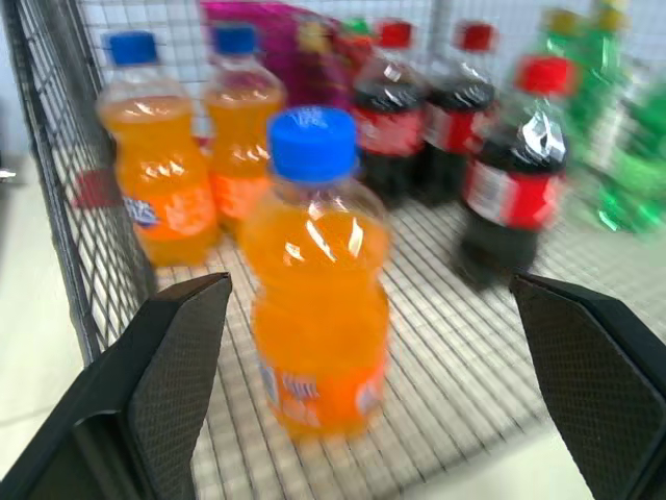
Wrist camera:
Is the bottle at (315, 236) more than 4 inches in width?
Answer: No
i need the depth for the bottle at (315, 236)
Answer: It's about 14.1 centimetres away.
